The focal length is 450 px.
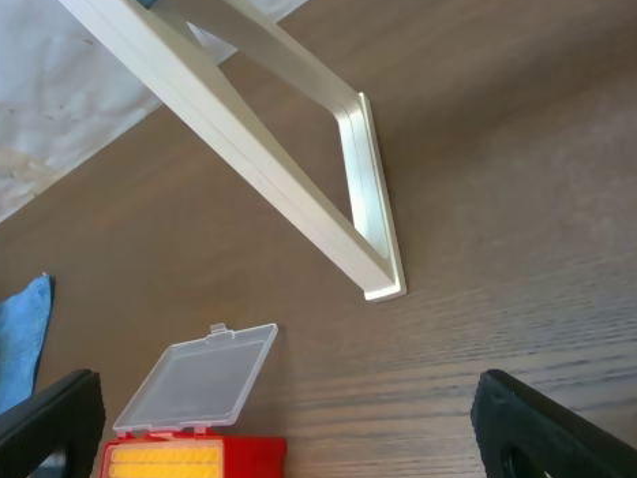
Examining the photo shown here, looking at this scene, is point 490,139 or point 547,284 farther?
point 490,139

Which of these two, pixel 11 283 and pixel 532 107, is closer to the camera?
pixel 532 107

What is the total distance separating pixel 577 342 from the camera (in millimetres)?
232

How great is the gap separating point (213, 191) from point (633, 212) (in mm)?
336

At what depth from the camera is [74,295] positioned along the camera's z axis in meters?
0.53

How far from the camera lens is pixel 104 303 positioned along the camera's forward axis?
484 millimetres

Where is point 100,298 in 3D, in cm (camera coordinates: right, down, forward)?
(-25.1, 6.8, 49.4)

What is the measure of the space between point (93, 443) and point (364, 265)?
0.20 m

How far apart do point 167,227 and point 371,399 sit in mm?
292

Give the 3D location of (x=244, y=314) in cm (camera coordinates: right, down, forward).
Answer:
(-6.1, 6.2, 36.3)

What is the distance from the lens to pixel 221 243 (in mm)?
408

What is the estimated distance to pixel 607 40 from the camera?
27.6 cm

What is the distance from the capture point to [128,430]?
0.31 m

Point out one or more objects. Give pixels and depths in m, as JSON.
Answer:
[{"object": "tip box lid", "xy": [199, 380], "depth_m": 0.327}]

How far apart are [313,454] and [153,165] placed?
38.3 centimetres

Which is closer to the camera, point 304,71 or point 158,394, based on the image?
point 304,71

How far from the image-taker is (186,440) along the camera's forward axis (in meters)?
0.27

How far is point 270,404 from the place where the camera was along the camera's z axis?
0.32m
